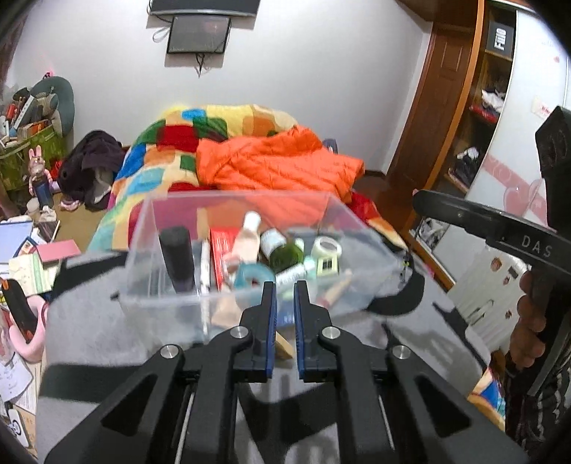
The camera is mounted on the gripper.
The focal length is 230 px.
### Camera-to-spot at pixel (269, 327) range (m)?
The depth is 0.08 m.

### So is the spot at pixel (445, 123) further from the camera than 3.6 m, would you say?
no

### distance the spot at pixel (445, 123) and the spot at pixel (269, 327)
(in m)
My estimate is 2.30 m.

